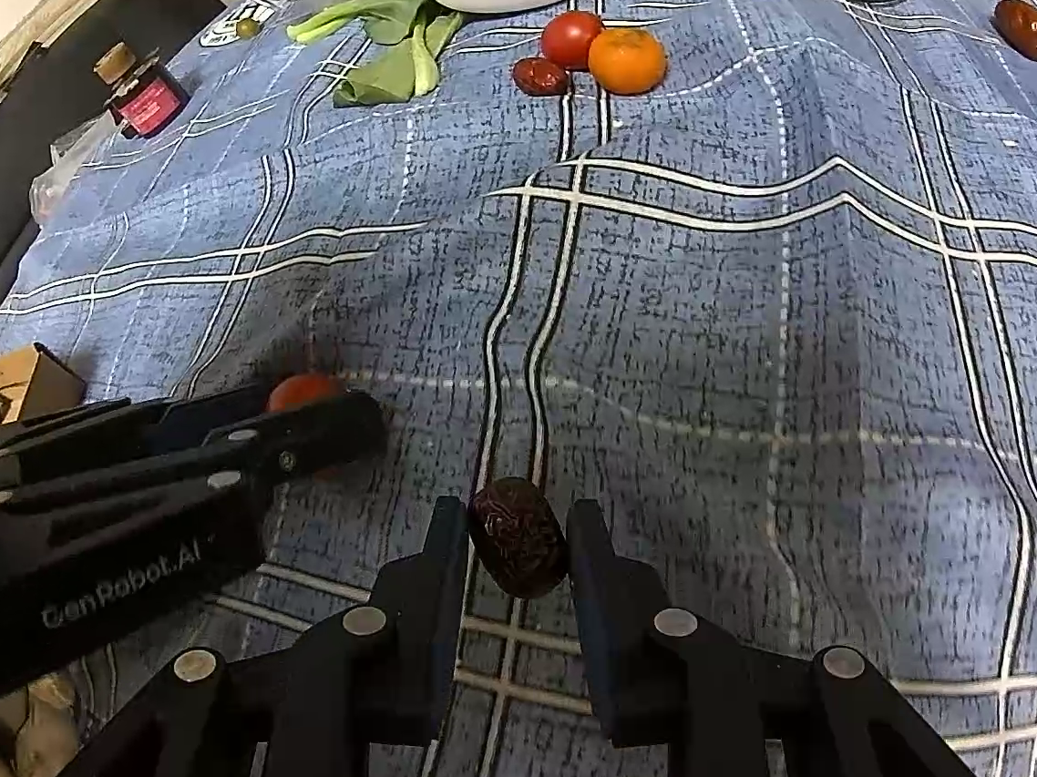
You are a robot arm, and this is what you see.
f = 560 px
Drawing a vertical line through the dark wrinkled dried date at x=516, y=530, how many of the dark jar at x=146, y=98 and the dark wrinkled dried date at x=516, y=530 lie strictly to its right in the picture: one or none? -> none
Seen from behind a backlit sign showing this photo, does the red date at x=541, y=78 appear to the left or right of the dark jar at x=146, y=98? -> left
